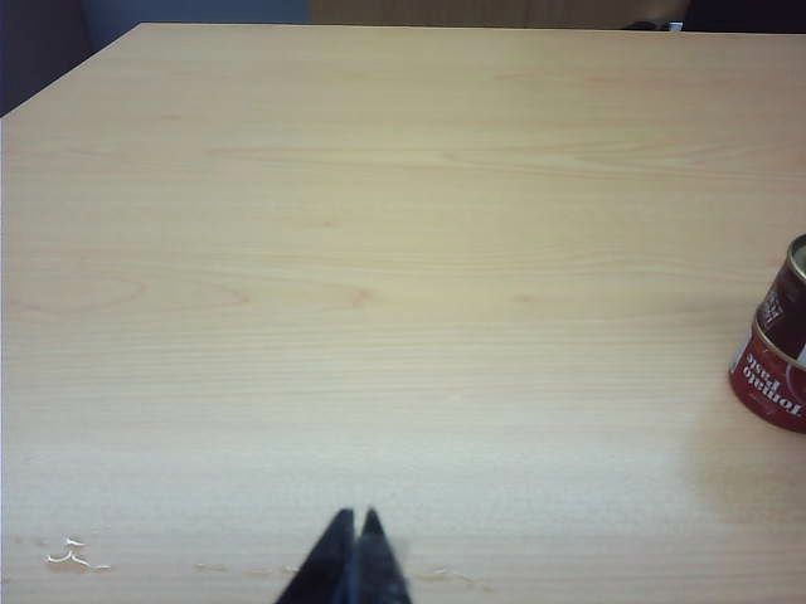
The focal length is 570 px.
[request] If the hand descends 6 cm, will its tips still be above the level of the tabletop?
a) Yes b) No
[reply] a
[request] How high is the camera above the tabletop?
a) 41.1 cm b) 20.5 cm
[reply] b
